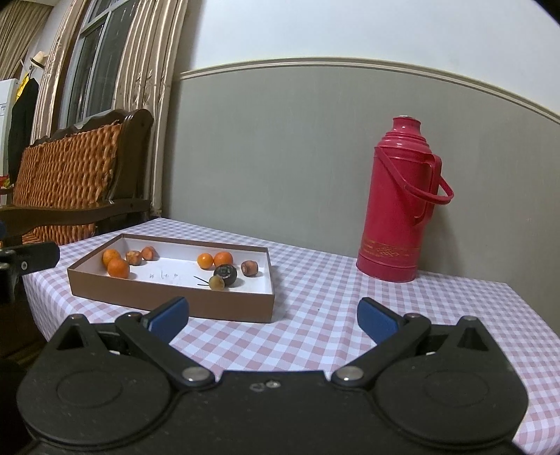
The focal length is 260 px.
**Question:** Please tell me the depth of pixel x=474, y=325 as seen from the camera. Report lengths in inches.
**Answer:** 2.9 inches.

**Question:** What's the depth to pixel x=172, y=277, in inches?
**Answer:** 17.4 inches.

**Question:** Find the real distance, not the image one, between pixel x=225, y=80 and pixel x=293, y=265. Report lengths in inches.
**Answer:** 25.2 inches.

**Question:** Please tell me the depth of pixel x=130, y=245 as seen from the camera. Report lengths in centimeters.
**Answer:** 50.9 centimeters.

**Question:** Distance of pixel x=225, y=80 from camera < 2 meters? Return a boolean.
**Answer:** True

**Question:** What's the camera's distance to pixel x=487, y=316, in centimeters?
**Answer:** 36.7 centimeters.

